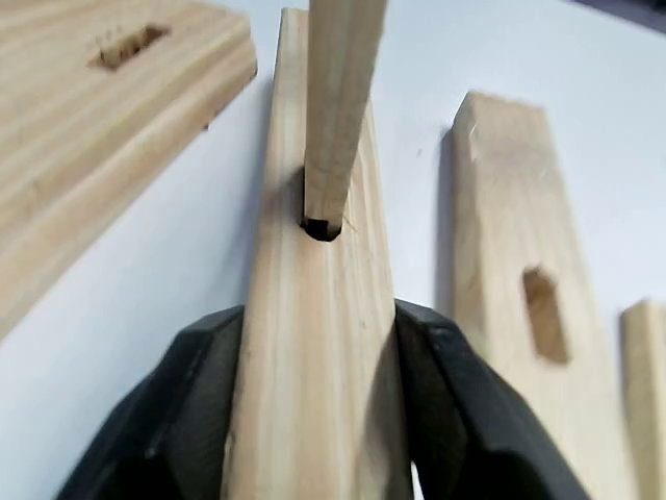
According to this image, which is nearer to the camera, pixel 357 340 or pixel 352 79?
pixel 352 79

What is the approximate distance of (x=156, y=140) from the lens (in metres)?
0.137

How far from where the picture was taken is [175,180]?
0.469 feet

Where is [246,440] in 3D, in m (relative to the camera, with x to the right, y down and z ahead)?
(-0.018, 0.036, 0.069)

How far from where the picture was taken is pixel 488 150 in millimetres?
142

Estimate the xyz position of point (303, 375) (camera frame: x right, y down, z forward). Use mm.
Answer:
(-6, 25, 76)

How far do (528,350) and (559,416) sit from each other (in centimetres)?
1.9

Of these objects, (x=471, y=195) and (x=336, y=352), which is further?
(x=471, y=195)

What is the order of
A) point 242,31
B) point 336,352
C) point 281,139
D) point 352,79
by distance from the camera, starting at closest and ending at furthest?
1. point 352,79
2. point 336,352
3. point 281,139
4. point 242,31

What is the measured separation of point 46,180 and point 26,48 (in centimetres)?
8.3

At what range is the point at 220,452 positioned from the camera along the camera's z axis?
2.68 inches

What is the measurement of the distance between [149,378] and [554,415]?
104mm

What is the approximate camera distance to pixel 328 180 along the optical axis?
8.0 cm

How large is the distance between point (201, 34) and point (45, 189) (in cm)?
10.7

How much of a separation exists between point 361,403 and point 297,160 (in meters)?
0.082

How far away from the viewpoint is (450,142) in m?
0.175

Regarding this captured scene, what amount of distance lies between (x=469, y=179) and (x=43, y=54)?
0.628ft

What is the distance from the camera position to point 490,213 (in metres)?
0.124

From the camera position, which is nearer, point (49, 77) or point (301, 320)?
point (301, 320)

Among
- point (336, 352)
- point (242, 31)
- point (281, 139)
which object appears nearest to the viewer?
point (336, 352)

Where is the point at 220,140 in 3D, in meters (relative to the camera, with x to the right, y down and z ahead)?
(-0.055, -0.067, 0.159)

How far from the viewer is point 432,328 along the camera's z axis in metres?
0.071

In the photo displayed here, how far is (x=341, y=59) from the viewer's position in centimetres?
5.4
